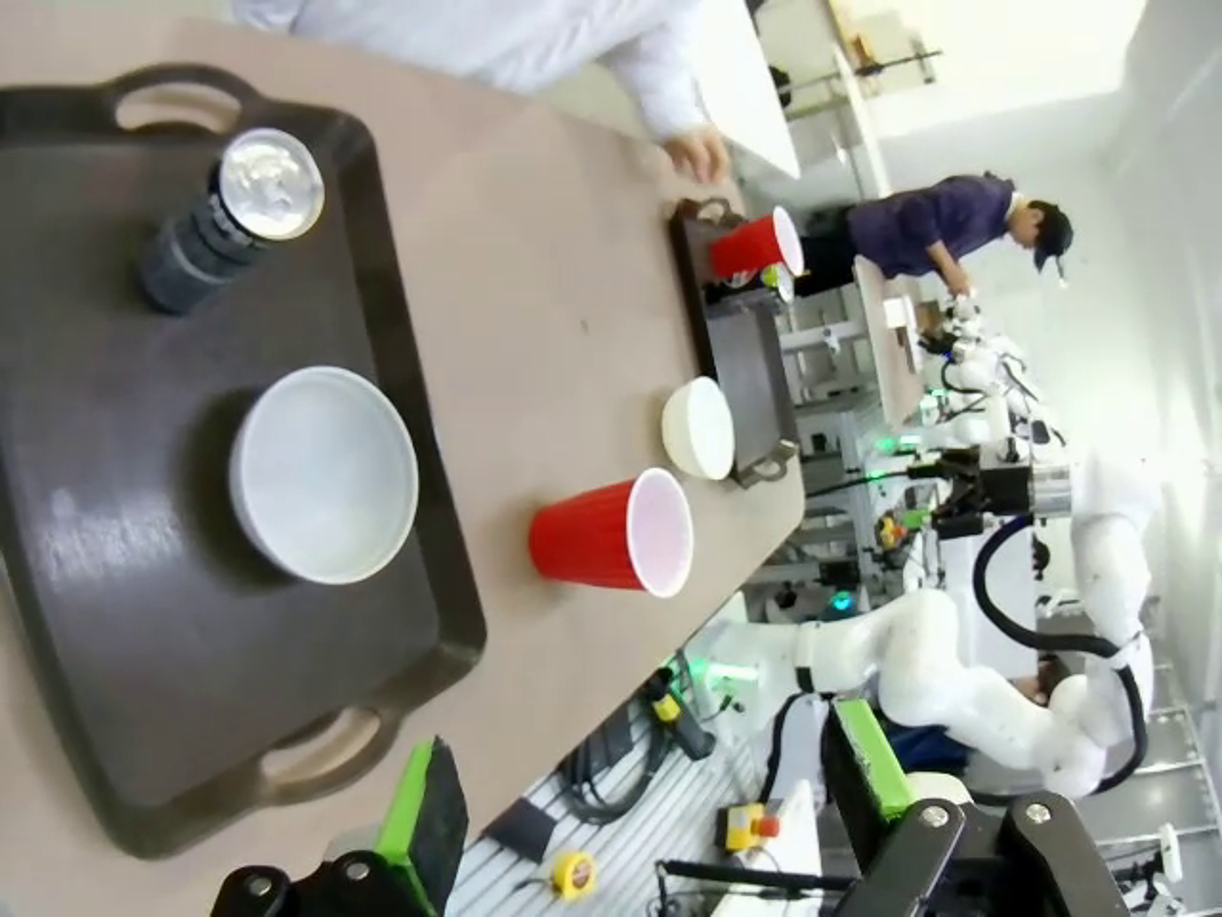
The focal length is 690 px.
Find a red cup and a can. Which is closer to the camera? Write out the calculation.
Red cup: at (621, 535), depth ≈ 48.7 cm
Can: at (260, 201), depth ≈ 24.3 cm
Comparison: 24.3 < 48.7
Closer to the camera: can
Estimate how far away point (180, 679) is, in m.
0.294
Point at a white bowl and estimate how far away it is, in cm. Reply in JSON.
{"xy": [325, 476], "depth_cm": 36.8}
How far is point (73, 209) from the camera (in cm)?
25.9
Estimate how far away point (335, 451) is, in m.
0.371
